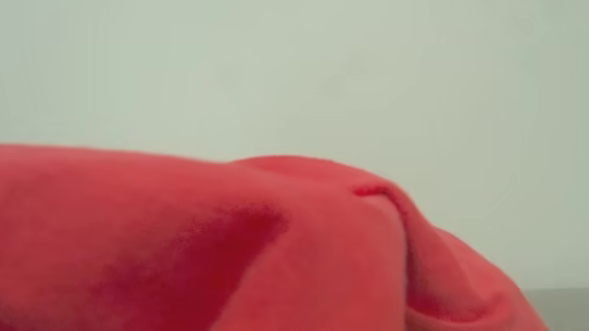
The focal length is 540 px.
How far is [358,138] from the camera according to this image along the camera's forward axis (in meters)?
0.603

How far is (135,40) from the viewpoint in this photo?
2.054ft

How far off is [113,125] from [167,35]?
126mm

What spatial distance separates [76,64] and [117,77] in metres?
0.049

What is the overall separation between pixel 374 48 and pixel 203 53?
0.184 metres

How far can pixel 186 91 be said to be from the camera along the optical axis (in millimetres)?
630

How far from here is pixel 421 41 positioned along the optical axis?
0.564 m

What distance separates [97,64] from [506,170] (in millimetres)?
473

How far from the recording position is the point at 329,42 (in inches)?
23.01

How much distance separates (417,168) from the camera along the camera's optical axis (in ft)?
1.957

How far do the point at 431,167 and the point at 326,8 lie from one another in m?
0.200

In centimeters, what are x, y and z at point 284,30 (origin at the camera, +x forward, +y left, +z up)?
(59.0, 0.7, 13.8)

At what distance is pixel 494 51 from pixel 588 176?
0.172m

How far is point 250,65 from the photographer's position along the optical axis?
60.8 centimetres

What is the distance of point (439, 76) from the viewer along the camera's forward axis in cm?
56.9

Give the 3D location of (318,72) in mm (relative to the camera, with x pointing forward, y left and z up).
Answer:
(595, -29, 99)

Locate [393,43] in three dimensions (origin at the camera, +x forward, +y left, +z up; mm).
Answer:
(570, -105, 125)

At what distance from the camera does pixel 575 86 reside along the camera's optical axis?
54.2 cm
